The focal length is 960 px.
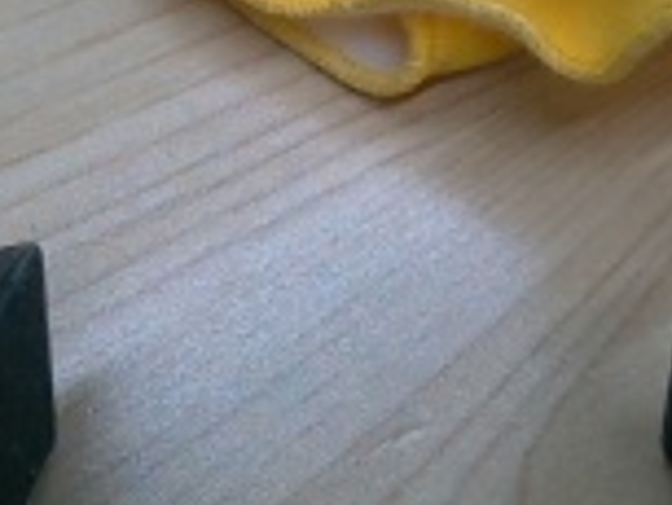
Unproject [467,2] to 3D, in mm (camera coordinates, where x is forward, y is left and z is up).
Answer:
(113, -15, 29)

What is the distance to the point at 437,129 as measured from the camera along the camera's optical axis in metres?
0.126

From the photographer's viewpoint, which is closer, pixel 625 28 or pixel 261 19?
pixel 625 28

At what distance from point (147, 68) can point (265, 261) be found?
0.112ft

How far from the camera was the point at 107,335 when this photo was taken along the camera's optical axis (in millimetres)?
109

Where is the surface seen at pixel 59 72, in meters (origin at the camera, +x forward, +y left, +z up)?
(0.127, 0.038, 0.024)

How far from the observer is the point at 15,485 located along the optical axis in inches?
3.16

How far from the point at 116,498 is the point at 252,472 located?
0.015 m

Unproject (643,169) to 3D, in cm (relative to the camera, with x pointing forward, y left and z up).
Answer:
(12.5, -3.9, 1.1)

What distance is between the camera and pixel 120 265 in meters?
0.113

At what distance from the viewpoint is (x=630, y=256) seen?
118 mm

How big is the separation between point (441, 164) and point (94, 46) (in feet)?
0.165

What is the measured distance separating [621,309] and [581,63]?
2.9 cm

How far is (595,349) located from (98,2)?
8.2 cm

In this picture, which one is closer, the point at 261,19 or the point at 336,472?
the point at 336,472

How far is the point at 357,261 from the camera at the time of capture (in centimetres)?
11.6

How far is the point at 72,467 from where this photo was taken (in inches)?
3.98

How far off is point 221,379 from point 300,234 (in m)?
0.021

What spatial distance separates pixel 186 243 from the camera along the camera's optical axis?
115 millimetres

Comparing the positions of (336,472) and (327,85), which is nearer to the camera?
(336,472)

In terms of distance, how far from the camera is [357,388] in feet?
0.354
